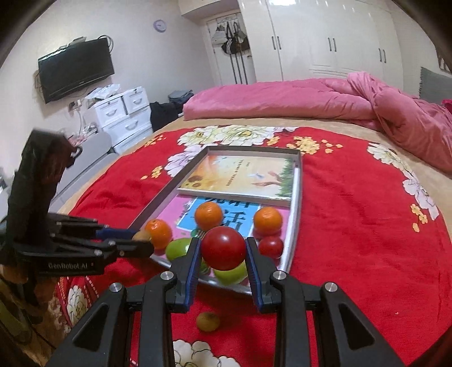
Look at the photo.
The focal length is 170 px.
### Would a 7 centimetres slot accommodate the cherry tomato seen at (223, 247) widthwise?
Yes

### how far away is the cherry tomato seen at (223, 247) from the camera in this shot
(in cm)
Around 10.5 centimetres

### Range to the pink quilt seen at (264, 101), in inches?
Around 25.0 inches

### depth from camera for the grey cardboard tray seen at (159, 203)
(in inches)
Around 11.5 inches

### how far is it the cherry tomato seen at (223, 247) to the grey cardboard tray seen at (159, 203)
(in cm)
Around 22.0 centimetres

